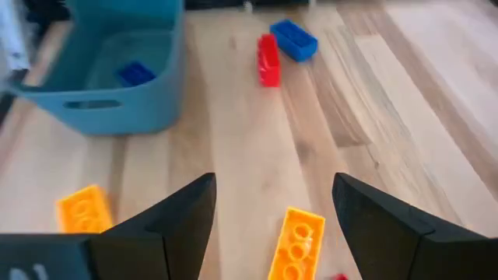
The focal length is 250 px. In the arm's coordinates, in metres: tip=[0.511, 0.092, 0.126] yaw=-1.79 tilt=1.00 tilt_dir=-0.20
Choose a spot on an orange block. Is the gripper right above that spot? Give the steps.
Orange block: at (296, 241)
Spot straight below the gripper: (269, 252)
Offset right in the image ≈ 0.020 m
Offset up in the image ≈ 0.003 m
Image right, in the arm's axes = (cos(yaw), sin(yaw)) = (cos(-1.79), sin(-1.79)) = (-0.217, -0.976)
Image up, in the arm's axes = (-sin(yaw), cos(yaw)) = (0.976, -0.217)
Move = offset right × image right + offset up × image up = 0.020 × (-0.217, -0.976) + 0.003 × (0.976, -0.217) = (-0.001, -0.020) m
Goal = tip + move = (0.511, 0.092) + (-0.001, -0.020) = (0.510, 0.072) m
Distance to move = √((-0.001)² + (-0.020)²) = 0.02002 m
Lined up (within 0.02 m)? 0.02002 ≥ 0.02, so no
